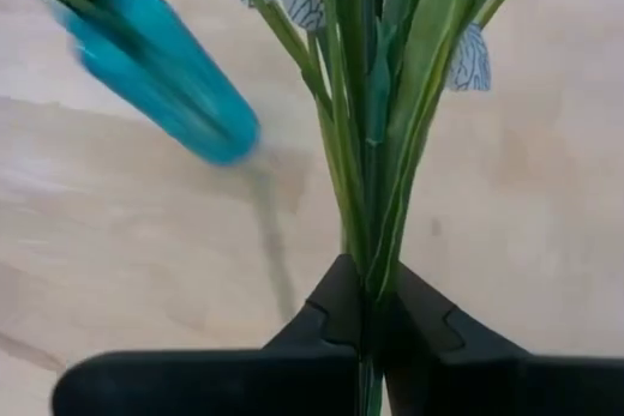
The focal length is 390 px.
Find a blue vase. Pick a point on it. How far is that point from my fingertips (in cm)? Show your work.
Where the fingertips would meet: pixel (374, 269), depth ≈ 10.9 cm
Blue vase: pixel (173, 84), depth ≈ 21.4 cm
Forward = object depth - fingertip depth = 21.4 - 10.9 = 10.5 cm
Right of the fingertips ≈ -10.1 cm
Down from the fingertips ≈ -8.4 cm
Straight-line distance = √(forward² + right² + down²) = √(10.5² + (-10.1)² + (-8.4)²) = 16.8 cm
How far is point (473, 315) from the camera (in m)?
0.227
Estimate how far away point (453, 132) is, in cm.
26.5
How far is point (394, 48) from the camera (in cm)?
8.4
